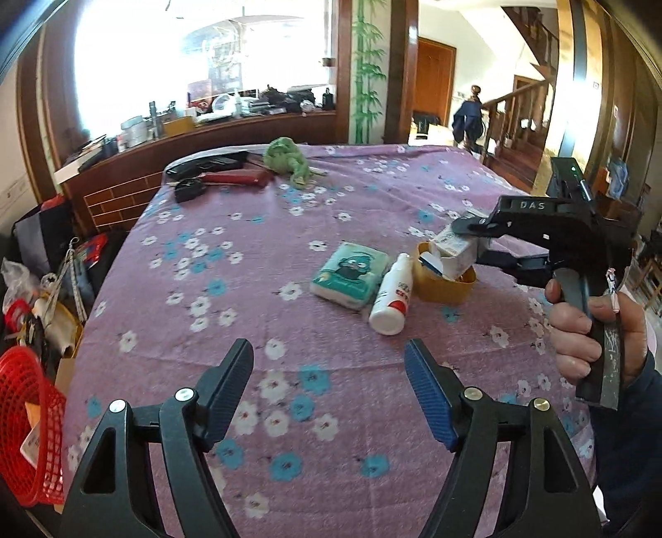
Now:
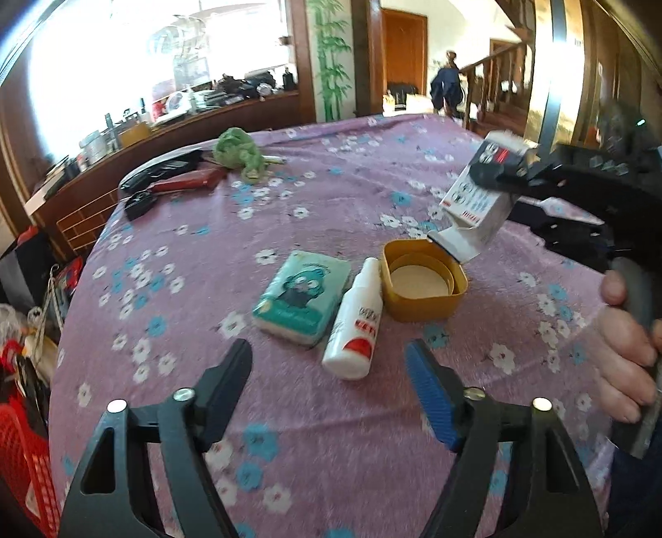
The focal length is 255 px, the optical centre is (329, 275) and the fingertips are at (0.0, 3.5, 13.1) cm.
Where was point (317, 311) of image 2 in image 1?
[365, 283]
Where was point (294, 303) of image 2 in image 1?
[348, 276]
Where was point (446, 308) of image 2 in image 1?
[458, 294]
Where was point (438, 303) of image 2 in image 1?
[453, 290]
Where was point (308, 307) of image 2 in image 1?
[359, 280]
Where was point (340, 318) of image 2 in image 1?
[383, 288]
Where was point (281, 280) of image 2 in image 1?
[337, 260]
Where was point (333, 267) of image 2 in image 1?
[376, 255]
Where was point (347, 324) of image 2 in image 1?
[389, 292]
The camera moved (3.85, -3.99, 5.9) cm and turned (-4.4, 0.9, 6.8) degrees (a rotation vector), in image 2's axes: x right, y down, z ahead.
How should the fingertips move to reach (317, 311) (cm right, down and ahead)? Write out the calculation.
Same point in image 1: (365, 283)
Lens distortion: small
Without the rotation = (365, 283) rotated by (4.4, -0.9, -6.8) degrees = (361, 259)
Disparity in y = 259 − 311 = -52 px
Pixels from centre = 259 − 275 = -16 px
Depth = (focal length × move down − pixels from centre × move ahead) / disparity = (255 × (-3.99) − (-16) × 5.9) / (-52) = (-1017.45 − (-94.4)) / (-52) = -923.05 / (-52) = 17.8 cm
Right of the camera = (x − centre x) × depth / focal length = (317 − 329) × 17.8 / 255 = -0.8 cm
Down from the camera = (y − centre y) × depth / focal length = (311 − 275) × 17.8 / 255 = 2.5 cm
Offset = (right, down, depth) − fingertips = (-0.8, 2.5, 17.8) − (0.0, 3.5, 13.1) = (-0.8, -1.0, 4.7) cm
Would closing now pinch that exact spot? no
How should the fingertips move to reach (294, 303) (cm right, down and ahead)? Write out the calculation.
Same point in image 1: (348, 276)
Lens distortion: small
Without the rotation = (348, 276) rotated by (4.4, -0.9, -6.8) degrees = (343, 254)
Disparity in x = 343 − 294 = 49 px
Pixels from centre = 343 − 329 = 14 px
Depth = (focal length × move right − pixels from centre × move ahead) / disparity = (255 × 3.85 − 14 × 5.9) / 49 = (981.75 − 82.6) / 49 = 899.15 / 49 = 18.3 cm
Right of the camera = (x − centre x) × depth / focal length = (294 − 329) × 18.3 / 255 = -2.5 cm
Down from the camera = (y − centre y) × depth / focal length = (303 − 275) × 18.3 / 255 = 2.0 cm
Offset = (right, down, depth) − fingertips = (-2.5, 2.0, 18.3) − (0.0, 3.5, 13.1) = (-2.5, -1.5, 5.2) cm
Would closing now pinch that exact spot? no
